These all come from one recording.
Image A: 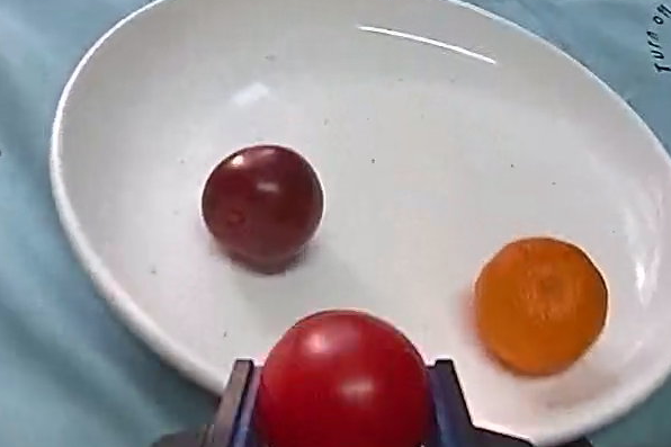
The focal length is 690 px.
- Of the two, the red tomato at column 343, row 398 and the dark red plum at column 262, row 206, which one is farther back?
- the dark red plum
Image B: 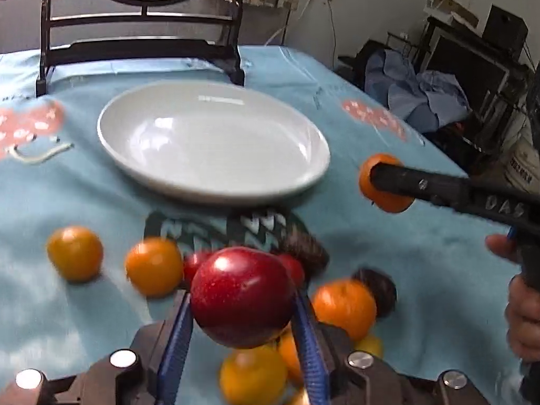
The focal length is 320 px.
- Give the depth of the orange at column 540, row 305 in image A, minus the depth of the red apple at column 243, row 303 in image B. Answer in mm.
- 108 mm
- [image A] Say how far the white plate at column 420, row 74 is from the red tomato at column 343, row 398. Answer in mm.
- 256 mm
